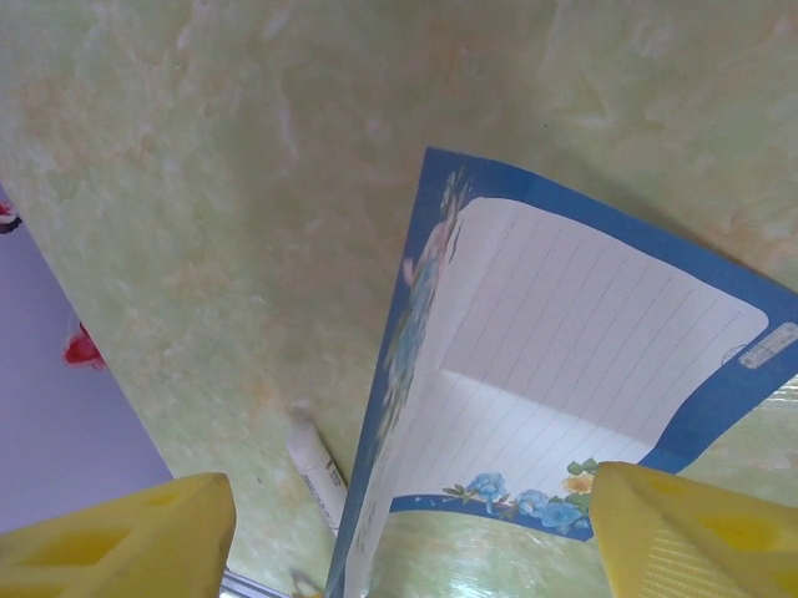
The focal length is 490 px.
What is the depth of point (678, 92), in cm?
16.4
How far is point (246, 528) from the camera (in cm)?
52.9
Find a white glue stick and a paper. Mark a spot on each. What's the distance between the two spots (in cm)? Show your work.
White glue stick: at (314, 464), depth ≈ 35.7 cm
Paper: at (566, 336), depth ≈ 22.5 cm
Gap in the image plane ≈ 17.5 cm
Depth gap = 35.7 − 22.5 = 13.2 cm
Total distance = √(gap in the image plane² + depth gap²) = √(17.5² + 13.2²) = 21.9 cm
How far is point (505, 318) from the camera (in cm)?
23.7
